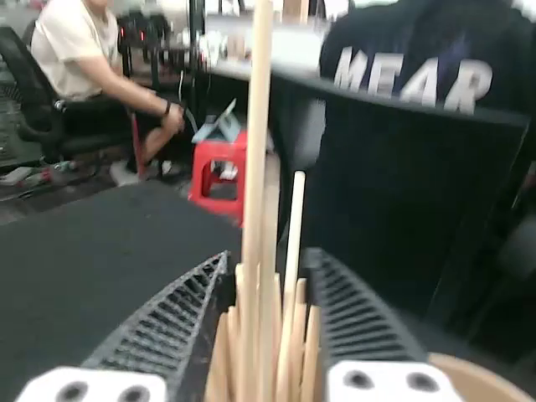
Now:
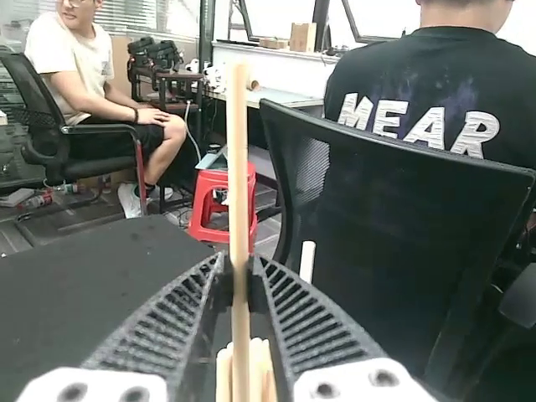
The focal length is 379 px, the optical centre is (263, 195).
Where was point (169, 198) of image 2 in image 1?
[168, 171]
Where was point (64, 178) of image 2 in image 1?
[60, 154]
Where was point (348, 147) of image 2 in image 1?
[343, 108]
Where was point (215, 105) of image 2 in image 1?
[209, 76]
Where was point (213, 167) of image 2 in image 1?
[211, 137]
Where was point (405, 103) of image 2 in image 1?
[400, 60]
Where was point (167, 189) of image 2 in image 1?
[165, 162]
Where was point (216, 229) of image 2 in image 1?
[217, 199]
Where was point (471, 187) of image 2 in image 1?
[465, 141]
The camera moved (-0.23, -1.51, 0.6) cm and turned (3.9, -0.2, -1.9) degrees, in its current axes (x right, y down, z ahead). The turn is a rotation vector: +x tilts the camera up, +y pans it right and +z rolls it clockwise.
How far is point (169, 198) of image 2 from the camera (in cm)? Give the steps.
In image 1: (168, 171)
Lens distortion: small
Corrected for the turn = (168, 171) rotated by (-3.9, 0.2, 1.9) degrees = (170, 194)
Parallax in y = 194 - 198 = -4 px, too small to triangulate
Depth by eye: about 198.0 cm
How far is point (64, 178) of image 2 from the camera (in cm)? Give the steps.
In image 1: (60, 154)
Lens distortion: small
Corrected for the turn = (60, 154) rotated by (-3.9, 0.2, 1.9) degrees = (64, 173)
Parallax in y = 173 - 178 = -5 px, too small to triangulate
Depth by eye: about 153.1 cm
